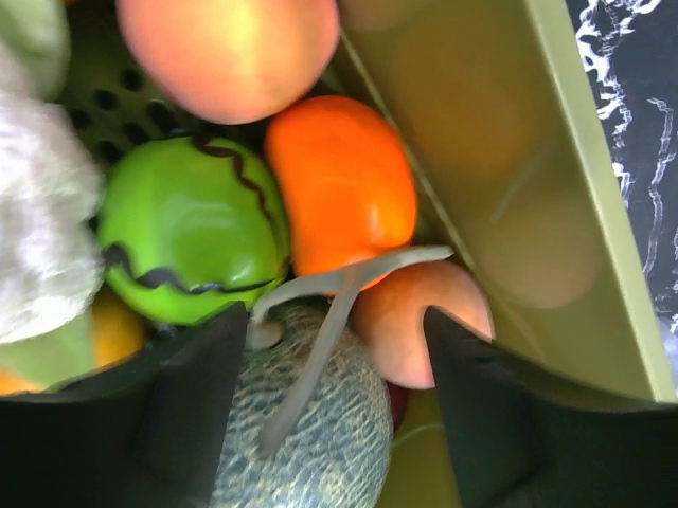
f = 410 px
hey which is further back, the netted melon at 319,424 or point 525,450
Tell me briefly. The netted melon at 319,424 sits farther back.
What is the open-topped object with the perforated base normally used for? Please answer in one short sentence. It is normally used for holding or carrying loose items.
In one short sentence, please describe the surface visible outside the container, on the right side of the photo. It is a dark surface with white, marble-like veins.
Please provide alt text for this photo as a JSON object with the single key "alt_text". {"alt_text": "A close view from above of assorted round, fruit-like objects in a container, with dark gripper fingers at the lower edge."}
